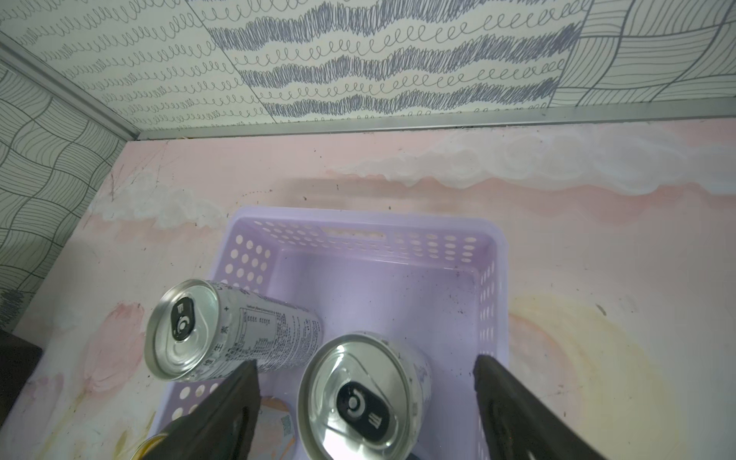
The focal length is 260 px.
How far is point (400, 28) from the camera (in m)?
0.278
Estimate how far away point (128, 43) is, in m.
0.374
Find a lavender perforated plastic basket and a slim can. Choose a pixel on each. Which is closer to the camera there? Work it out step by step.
Lavender perforated plastic basket: pixel (404, 276), depth ≈ 27.6 cm
Slim can: pixel (216, 326), depth ≈ 14.8 cm
Comparison: 14.8 < 27.6
Closer to the camera: slim can
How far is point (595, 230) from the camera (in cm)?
24.4
